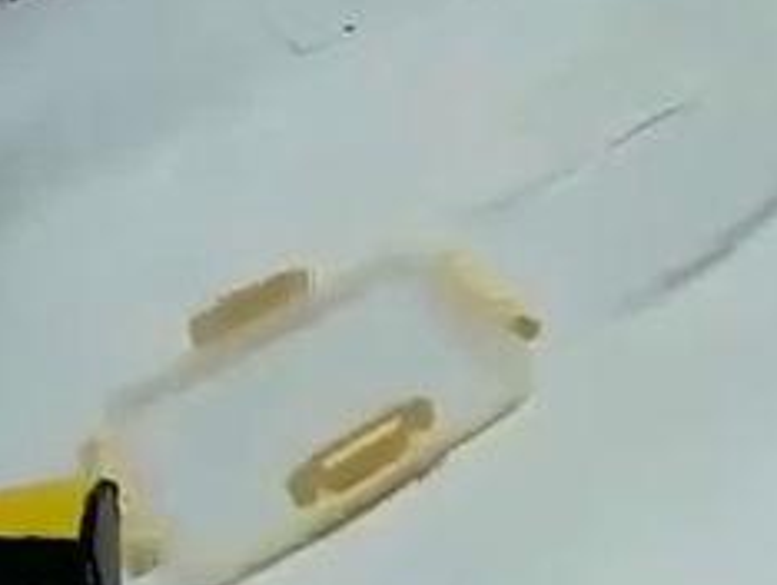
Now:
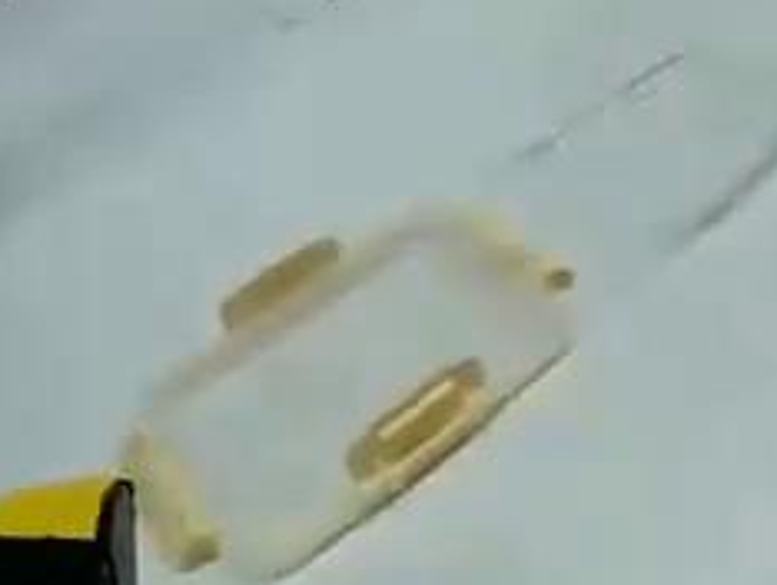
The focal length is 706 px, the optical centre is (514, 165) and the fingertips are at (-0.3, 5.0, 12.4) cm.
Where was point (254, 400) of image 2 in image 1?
[211, 419]
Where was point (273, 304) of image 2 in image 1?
[240, 327]
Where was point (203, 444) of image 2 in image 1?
[157, 456]
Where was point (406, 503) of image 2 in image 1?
[347, 533]
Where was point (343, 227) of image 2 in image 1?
[318, 259]
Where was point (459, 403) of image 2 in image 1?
[405, 442]
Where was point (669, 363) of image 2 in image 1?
[628, 419]
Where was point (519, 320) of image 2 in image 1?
[481, 364]
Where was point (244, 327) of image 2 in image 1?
[210, 346]
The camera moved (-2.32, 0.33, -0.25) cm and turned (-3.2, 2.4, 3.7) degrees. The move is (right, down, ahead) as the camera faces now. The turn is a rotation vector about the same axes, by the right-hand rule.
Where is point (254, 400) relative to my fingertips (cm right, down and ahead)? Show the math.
In image 1: (211, 419)
Lens distortion: too large to triangulate
Depth ~ 26.7 cm
Right of the camera ~ -10.8 cm
Down from the camera ~ 9.7 cm
From the fingertips = (right, down, depth) - fingertips = (-10.8, 9.7, 26.7) - (-0.3, 5.0, 12.4) = (-10.5, 4.7, 14.3) cm
Between the fingers? no
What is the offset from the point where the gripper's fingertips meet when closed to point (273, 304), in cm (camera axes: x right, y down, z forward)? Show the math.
In image 1: (240, 327)
Lens distortion: too large to triangulate
Depth ~ 28.9 cm
Right of the camera ~ -10.4 cm
Down from the camera ~ 6.0 cm
From the fingertips = (right, down, depth) - fingertips = (-10.4, 6.0, 28.9) - (-0.3, 5.0, 12.4) = (-10.1, 1.0, 16.5) cm
Between the fingers? no
